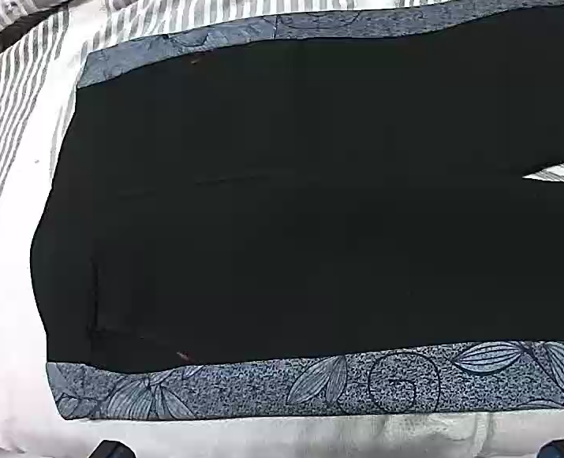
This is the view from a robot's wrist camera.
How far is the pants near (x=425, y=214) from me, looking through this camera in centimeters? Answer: 33.6
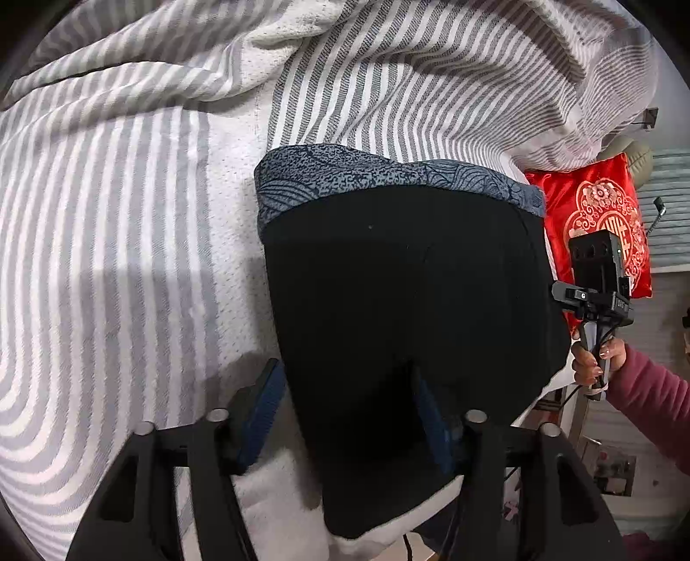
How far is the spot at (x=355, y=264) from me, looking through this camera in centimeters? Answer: 10.9
